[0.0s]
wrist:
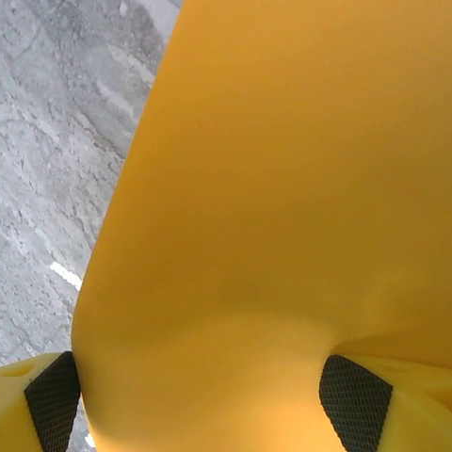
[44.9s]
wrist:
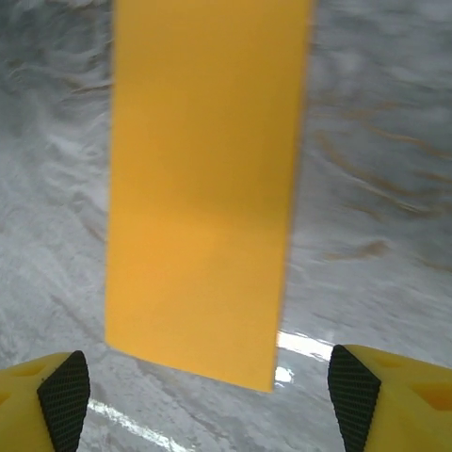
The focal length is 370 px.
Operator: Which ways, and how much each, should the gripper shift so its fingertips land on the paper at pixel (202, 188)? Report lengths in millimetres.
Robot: 1 millimetre to the left / 14 millimetres up / 94 millimetres forward
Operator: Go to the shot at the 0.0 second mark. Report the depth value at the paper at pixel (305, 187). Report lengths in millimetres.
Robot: 77 millimetres
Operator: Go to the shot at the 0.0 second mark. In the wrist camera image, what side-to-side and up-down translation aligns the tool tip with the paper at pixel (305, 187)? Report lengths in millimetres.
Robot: 20 millimetres to the right / 46 millimetres up
